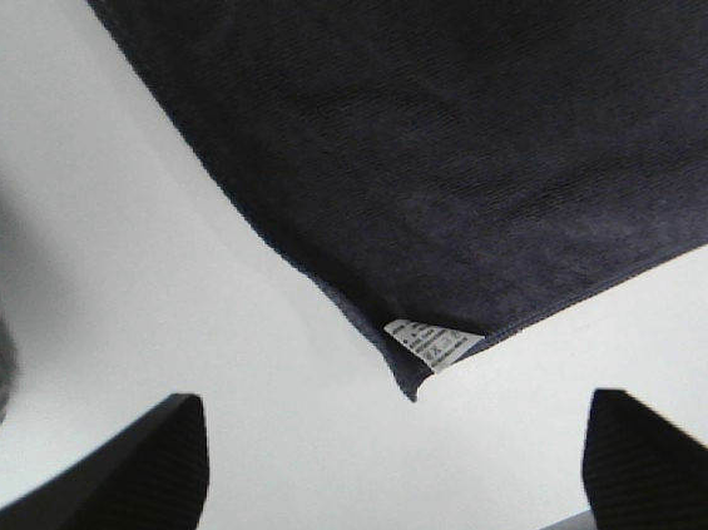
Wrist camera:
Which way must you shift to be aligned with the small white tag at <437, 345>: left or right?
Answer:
right
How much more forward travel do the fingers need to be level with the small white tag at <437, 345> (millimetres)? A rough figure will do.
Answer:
~103 mm
